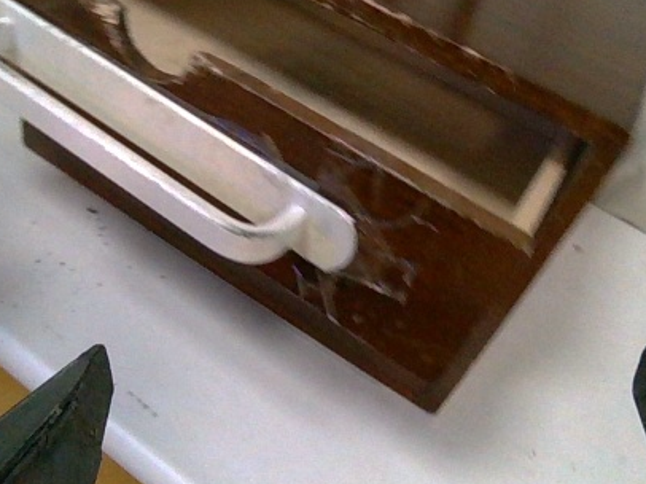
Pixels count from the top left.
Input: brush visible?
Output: nope
